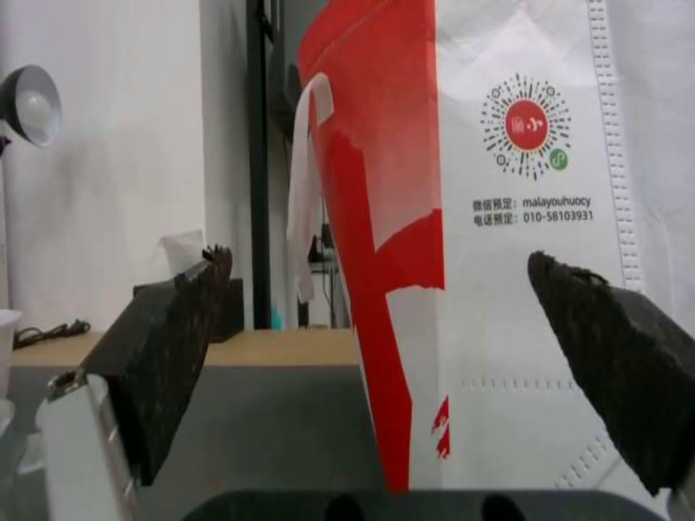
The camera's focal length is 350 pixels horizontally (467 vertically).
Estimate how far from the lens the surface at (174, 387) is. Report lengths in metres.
0.086 m
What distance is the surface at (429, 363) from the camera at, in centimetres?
18.9 cm
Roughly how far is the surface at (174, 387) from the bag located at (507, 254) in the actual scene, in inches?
6.3 in
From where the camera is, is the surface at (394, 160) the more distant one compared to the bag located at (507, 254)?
yes
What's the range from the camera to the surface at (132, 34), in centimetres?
88.1 cm
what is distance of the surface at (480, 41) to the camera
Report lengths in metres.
0.197 m
